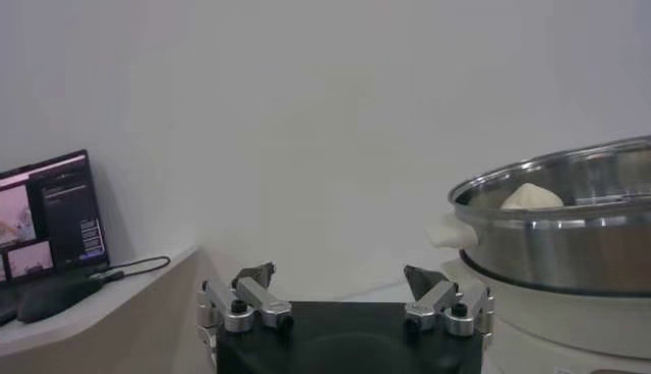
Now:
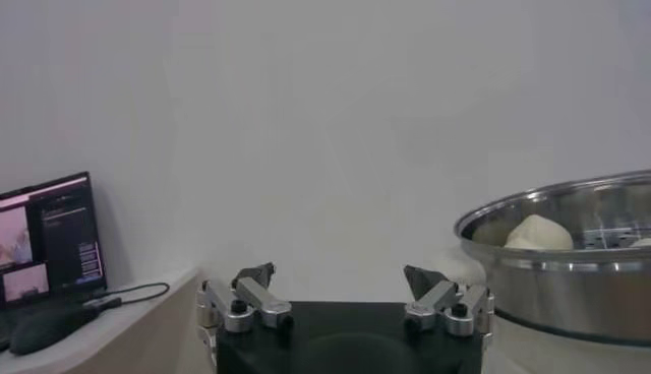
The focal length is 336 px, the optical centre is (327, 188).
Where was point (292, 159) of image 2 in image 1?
[289, 134]
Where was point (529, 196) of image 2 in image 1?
[523, 166]
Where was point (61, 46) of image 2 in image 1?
[53, 21]
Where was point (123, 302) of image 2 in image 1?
[126, 275]
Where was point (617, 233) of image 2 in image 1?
[609, 200]
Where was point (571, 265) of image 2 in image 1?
[560, 223]
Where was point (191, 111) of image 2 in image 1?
[188, 87]
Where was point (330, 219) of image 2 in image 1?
[327, 194]
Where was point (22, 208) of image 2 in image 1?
[23, 187]
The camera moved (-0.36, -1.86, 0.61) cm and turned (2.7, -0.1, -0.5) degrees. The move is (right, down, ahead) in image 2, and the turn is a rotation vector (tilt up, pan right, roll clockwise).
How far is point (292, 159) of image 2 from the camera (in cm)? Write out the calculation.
In image 1: (289, 134)
Lens distortion: small
With the camera's turn undone = (289, 134) rotated by (-2.7, 0.1, 0.5) degrees = (290, 150)
Shift in y = 150 - 159 = -9 px, too small to triangulate
Estimated depth: about 69.5 cm
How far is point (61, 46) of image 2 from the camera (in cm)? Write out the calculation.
In image 1: (53, 21)
Lens distortion: small
With the camera's turn undone = (53, 21) rotated by (-2.7, 0.1, 0.5) degrees = (61, 38)
Shift in y = 38 - 46 = -8 px, too small to triangulate
Estimated depth: about 72.1 cm
